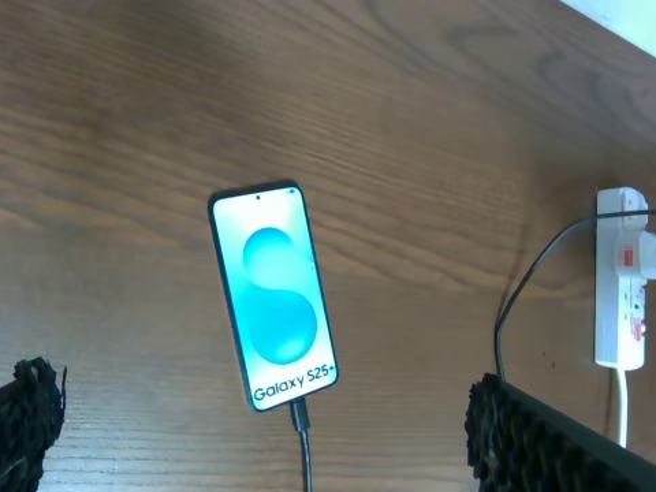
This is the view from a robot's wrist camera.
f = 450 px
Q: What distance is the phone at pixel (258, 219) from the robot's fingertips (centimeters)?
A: 23.3 centimeters
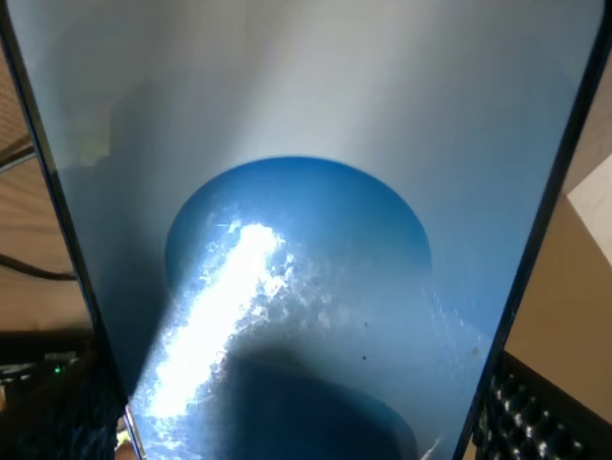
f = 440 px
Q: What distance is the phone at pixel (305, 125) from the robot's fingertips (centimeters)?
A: 5.6 centimeters
